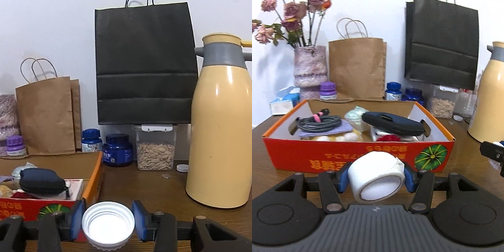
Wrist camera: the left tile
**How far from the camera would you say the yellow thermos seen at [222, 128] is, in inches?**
11.3 in

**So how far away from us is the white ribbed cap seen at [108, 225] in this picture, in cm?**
11.5 cm

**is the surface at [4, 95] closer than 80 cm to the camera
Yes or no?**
Yes

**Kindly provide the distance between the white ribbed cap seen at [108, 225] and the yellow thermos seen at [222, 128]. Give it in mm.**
250 mm

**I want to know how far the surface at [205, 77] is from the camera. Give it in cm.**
32.1 cm

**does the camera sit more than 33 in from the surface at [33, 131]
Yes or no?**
No

